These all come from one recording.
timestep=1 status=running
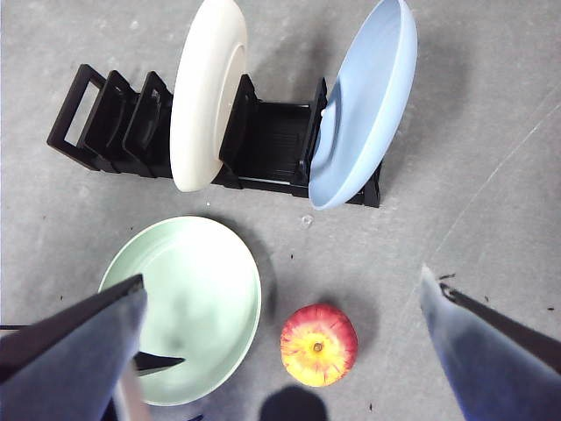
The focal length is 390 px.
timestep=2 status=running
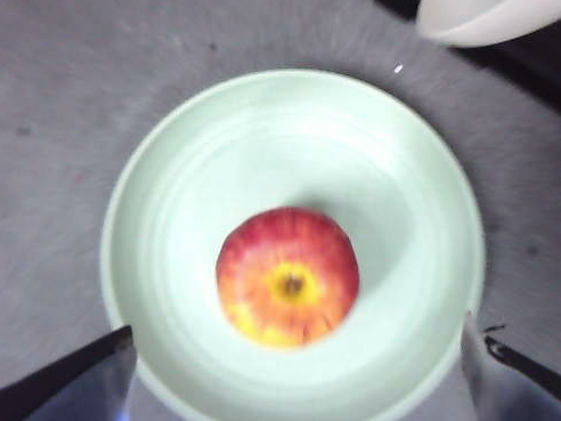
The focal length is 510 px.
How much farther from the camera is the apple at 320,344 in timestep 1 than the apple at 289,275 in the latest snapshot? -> 4.5 in.
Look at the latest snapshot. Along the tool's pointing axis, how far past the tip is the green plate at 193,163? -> 6.8 in.
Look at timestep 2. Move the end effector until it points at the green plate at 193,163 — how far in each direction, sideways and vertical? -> Left: 2.4 in / up: 0.3 in.
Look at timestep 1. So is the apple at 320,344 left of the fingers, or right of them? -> Right.
